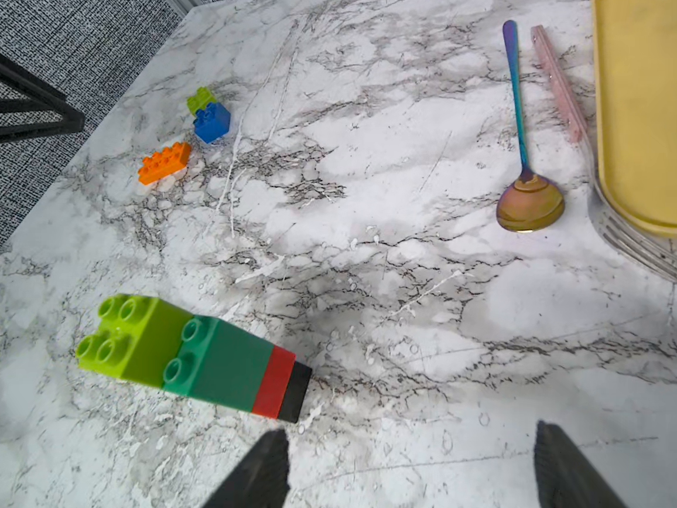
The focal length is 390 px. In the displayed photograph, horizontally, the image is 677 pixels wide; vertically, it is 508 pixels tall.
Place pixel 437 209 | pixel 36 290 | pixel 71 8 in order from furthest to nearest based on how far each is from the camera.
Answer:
pixel 71 8, pixel 36 290, pixel 437 209

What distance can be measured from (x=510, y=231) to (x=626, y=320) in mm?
72

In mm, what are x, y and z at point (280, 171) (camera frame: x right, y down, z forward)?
(-51, -74, 390)

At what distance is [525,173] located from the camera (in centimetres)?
23.8

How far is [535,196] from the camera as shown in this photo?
0.214 metres

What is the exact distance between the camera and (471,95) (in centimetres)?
30.2

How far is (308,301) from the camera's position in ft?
0.981

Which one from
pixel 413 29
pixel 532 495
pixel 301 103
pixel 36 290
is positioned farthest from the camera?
pixel 36 290

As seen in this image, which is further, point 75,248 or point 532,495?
point 75,248

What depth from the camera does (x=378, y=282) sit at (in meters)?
0.272

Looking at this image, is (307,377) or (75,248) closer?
(307,377)

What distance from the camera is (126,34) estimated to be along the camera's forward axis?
0.777 metres

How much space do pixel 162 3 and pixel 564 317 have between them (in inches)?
35.46

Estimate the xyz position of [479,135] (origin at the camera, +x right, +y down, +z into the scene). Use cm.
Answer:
(10.8, -8.4, 28.0)

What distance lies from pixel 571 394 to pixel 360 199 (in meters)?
0.198

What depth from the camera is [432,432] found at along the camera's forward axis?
0.688 ft

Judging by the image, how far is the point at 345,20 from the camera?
0.469 meters

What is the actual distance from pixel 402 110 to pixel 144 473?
321mm

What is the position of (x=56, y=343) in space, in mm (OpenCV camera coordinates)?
(-272, 81, 453)

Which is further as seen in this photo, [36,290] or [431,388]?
[36,290]

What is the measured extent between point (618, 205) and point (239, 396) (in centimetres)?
21.4

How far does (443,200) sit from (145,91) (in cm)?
59.7

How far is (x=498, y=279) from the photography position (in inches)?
8.85
